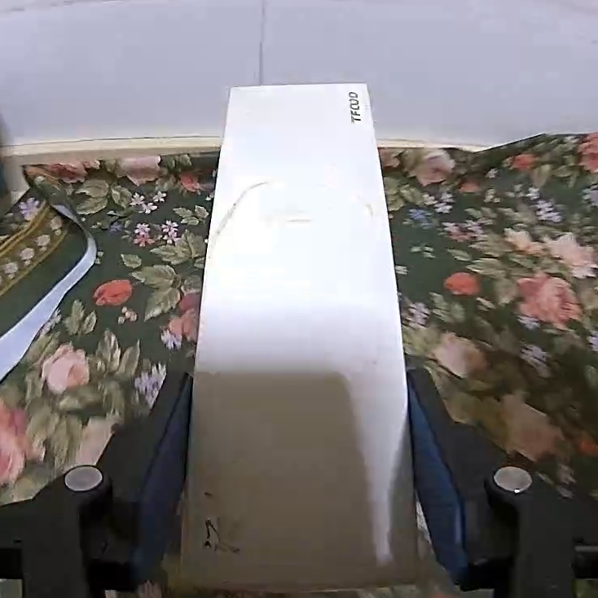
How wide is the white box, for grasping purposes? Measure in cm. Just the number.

5

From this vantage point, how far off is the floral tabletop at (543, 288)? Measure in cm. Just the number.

37

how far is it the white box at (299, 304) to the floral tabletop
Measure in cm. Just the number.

33

